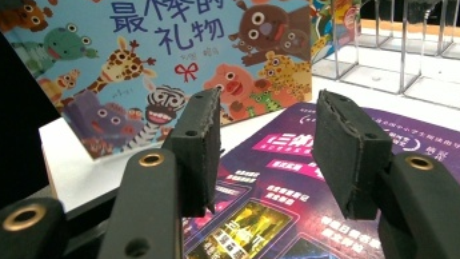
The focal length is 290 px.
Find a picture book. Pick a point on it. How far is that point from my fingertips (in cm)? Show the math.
Where the fingertips would meet: pixel (267, 121), depth ≈ 11.2 cm
Picture book: pixel (150, 23), depth ≈ 26.2 cm
Ahead = object depth − fingertip depth = 26.2 − 11.2 = 15.0 cm
Right of the fingertips ≈ -9.4 cm
Down from the fingertips ≈ -8.0 cm
Straight-line distance = √(ahead² + right² + down²) = √(15.0² + (-9.4)² + (-8.0)²) = 19.4 cm
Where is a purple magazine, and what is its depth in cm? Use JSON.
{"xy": [278, 223], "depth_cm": 17.1}
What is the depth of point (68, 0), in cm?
23.7
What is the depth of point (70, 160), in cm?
35.9
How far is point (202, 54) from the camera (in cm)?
28.9
